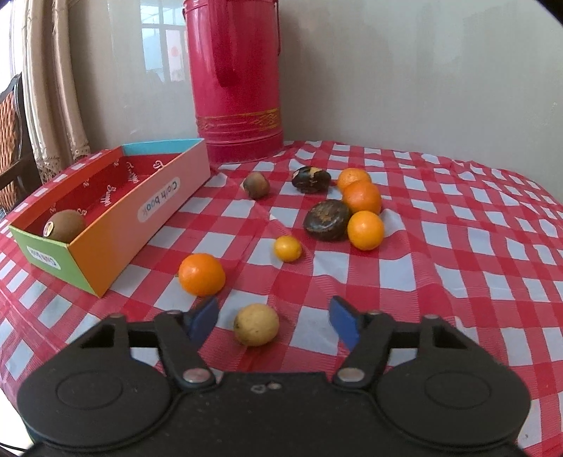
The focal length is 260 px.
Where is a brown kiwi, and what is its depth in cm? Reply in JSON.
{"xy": [65, 225], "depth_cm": 21.1}
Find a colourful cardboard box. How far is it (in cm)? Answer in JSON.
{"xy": [116, 225], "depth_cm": 19.3}
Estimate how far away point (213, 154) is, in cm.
39.2
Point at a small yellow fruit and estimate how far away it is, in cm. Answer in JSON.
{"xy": [256, 324], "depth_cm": 14.3}
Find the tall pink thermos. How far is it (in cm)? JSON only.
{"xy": [235, 81], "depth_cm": 31.6}
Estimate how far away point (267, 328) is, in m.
0.143
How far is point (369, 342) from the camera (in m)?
0.071
